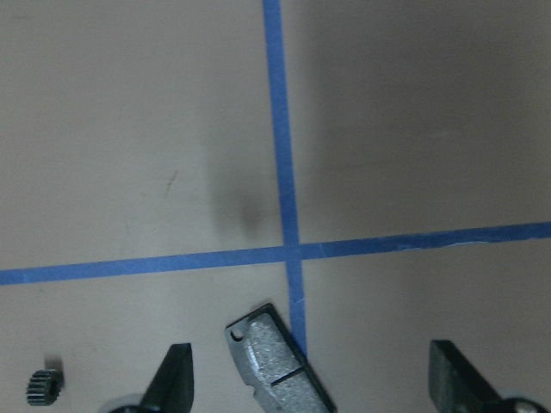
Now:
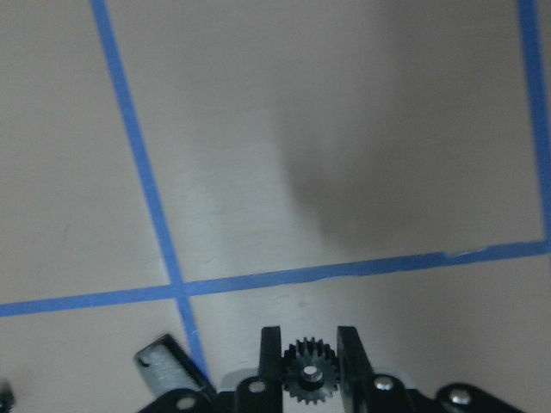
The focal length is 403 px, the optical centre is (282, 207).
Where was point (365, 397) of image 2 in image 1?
on the gripper
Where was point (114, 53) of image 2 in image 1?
out of view
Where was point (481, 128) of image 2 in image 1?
out of view
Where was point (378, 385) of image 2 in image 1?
on the gripper
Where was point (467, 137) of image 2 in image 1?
out of view
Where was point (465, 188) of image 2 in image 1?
out of view
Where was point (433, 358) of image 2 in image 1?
out of view
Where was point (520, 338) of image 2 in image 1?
out of view
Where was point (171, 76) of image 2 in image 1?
out of view
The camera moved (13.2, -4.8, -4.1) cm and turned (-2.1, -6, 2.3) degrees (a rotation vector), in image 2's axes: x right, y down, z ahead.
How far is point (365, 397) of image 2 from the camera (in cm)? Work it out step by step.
Match in image 1: it moves with the camera, so can't triangulate
Estimated depth: about 11.0 cm
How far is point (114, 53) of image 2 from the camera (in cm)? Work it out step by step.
Match in image 1: out of view, so can't triangulate
Estimated depth: about 24.5 cm
